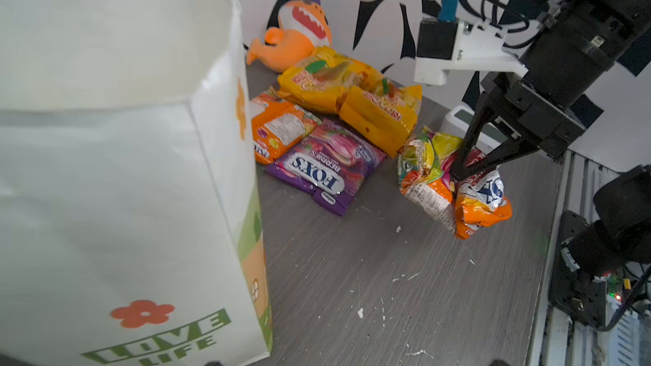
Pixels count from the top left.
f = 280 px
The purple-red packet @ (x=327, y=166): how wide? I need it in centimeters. Just about 12.0cm.
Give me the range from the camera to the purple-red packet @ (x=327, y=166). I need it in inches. Roughly 16.8in from the viewpoint.
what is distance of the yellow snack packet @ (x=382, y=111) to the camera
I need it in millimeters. 473mm, roughly.
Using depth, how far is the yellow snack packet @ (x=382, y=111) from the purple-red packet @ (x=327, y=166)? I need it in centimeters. It comes to 13.9cm.
